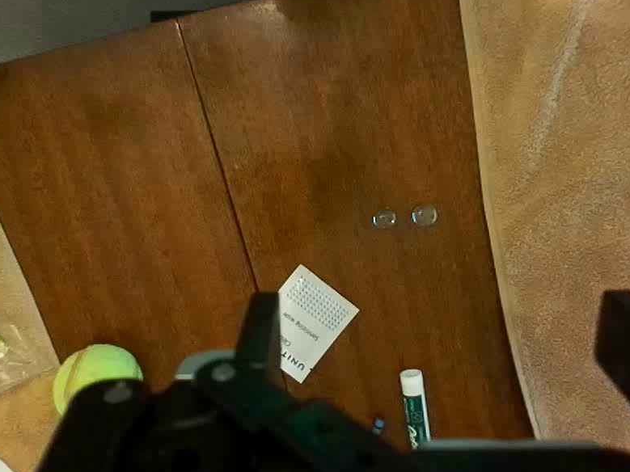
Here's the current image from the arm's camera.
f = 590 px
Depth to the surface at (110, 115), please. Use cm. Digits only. 46.9
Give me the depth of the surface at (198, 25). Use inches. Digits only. 18.3
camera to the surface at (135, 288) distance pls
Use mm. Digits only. 485
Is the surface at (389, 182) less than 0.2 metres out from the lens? No
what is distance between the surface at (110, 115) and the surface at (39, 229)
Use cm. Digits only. 10.6
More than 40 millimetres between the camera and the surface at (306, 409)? Yes
